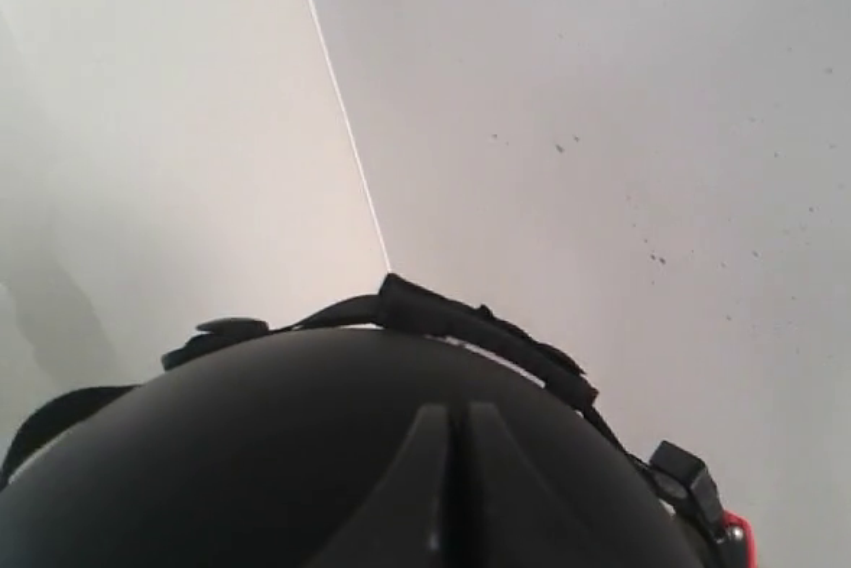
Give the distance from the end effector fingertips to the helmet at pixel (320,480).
2 cm

